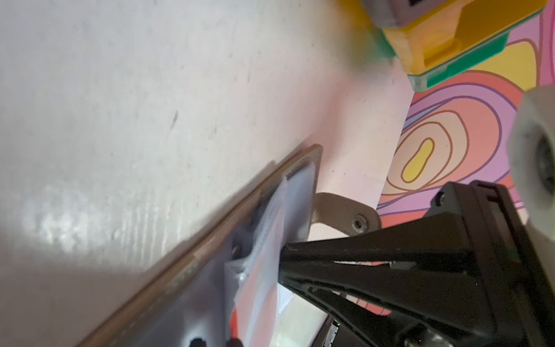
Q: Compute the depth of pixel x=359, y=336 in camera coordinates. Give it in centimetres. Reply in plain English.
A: Looking through the camera, pixel x=359, y=336 is about 17.2 cm away.
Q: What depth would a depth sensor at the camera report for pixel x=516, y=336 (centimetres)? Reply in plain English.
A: The distance from the camera to pixel x=516, y=336 comes out to 12.9 cm.
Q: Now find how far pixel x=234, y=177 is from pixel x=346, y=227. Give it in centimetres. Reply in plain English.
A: As the crow flies, pixel x=346, y=227 to pixel x=234, y=177 is 11.0 cm.
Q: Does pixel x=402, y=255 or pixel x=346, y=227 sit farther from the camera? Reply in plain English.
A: Looking at pixel x=402, y=255 and pixel x=346, y=227, the one further back is pixel x=346, y=227.
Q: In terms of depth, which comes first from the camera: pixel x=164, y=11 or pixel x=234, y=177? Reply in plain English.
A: Out of pixel x=164, y=11 and pixel x=234, y=177, closest to the camera is pixel x=164, y=11.
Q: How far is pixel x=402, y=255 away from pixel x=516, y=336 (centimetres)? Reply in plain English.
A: Pixel x=402, y=255 and pixel x=516, y=336 sit about 4.2 cm from each other.
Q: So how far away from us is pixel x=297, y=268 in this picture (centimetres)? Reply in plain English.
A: The camera depth at pixel x=297, y=268 is 15.3 cm.
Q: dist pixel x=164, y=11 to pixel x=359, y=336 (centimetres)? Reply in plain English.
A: The real-world distance between pixel x=164, y=11 and pixel x=359, y=336 is approximately 17.0 cm.
